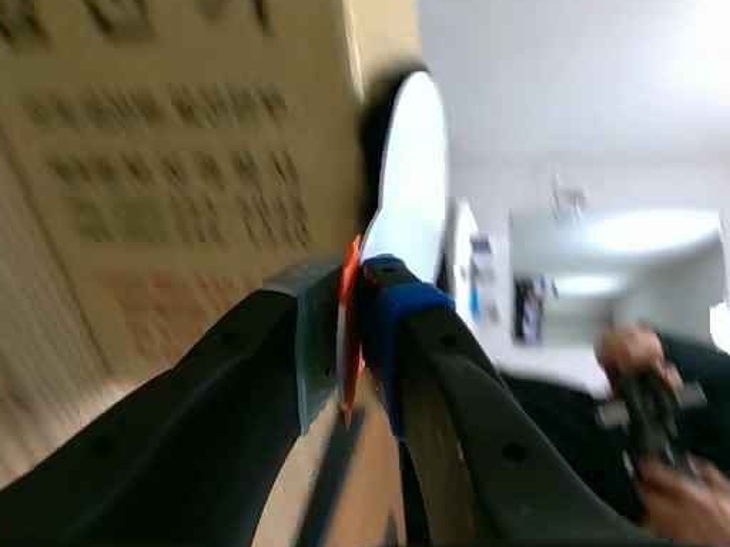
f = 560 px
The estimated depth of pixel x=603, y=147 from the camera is 6.9 feet.
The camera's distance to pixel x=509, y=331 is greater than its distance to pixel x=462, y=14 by 3.3 feet.
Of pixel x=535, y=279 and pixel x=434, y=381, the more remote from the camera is pixel x=535, y=279.
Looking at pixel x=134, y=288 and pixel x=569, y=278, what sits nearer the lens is pixel x=134, y=288.
